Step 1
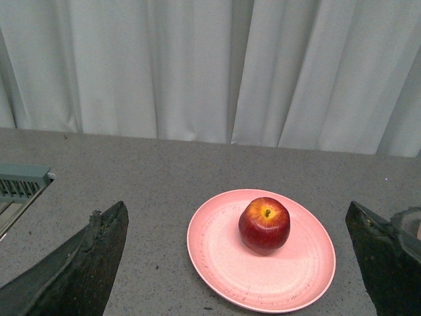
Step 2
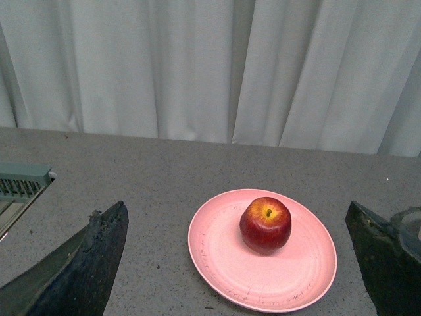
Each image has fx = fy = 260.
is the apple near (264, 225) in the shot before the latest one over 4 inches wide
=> No
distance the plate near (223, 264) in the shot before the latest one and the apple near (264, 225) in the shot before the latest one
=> Straight line: 3.4 inches.
